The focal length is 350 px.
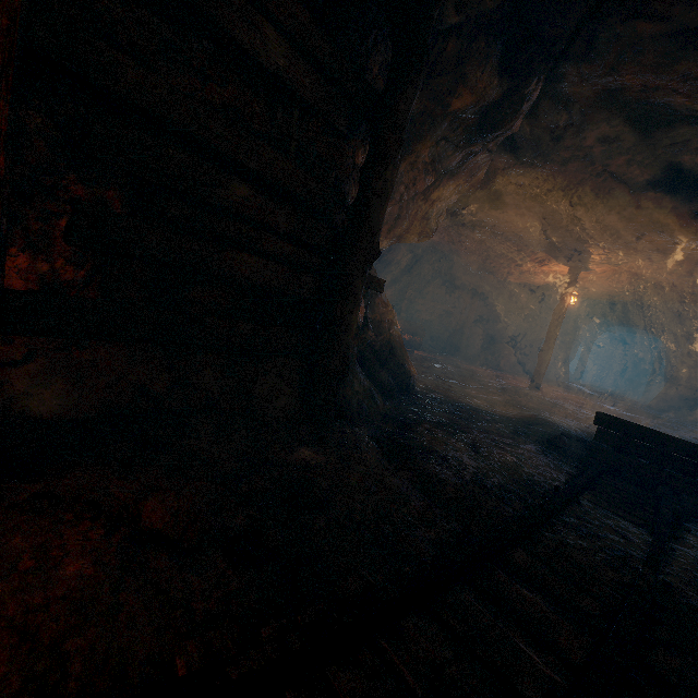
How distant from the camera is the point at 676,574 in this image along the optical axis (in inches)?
101

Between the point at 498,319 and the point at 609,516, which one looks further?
the point at 498,319

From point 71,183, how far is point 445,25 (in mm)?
3960

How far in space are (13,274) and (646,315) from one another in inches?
995

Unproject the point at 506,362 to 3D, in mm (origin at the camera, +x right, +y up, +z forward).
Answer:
(8290, -717, 18359)

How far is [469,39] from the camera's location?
163 inches

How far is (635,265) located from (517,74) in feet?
36.9

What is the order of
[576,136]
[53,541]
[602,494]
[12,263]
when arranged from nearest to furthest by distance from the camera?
[53,541], [12,263], [602,494], [576,136]

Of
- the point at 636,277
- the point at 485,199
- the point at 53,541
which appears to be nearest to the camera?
the point at 53,541

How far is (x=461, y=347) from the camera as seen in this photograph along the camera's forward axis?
18688mm

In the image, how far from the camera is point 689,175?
5992 millimetres

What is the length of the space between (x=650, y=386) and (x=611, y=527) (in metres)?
27.2

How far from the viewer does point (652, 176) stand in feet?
20.5

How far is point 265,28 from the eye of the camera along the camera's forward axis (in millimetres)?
2346

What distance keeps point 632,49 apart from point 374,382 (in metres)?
5.09

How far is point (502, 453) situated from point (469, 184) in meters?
6.08

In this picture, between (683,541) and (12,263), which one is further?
(683,541)

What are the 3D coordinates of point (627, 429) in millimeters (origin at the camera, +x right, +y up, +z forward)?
(3649, -1050, 4570)

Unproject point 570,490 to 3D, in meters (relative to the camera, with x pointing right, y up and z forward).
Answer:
(2.24, -1.42, 3.52)

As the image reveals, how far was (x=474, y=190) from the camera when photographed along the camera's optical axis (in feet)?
28.3

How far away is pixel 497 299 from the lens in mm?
19422

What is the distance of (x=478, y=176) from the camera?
7438 millimetres

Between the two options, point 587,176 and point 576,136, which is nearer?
point 576,136
